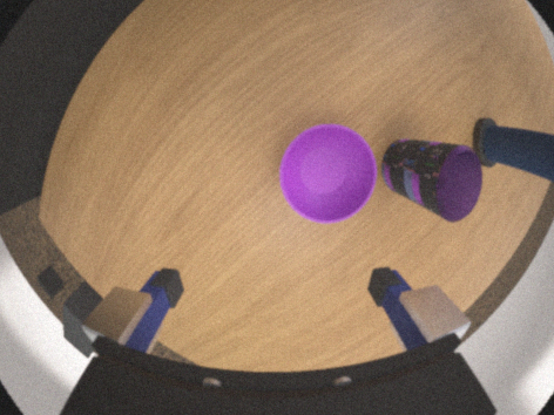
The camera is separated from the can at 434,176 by 0.133 m.
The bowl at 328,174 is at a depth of 0.229 m.
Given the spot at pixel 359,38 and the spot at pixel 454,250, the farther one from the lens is the spot at pixel 454,250.
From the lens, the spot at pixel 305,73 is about 0.194 m away.
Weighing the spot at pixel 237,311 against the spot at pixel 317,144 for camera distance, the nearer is the spot at pixel 317,144.
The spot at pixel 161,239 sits 0.256 m from the camera.
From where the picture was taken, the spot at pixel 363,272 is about 0.283 m away.
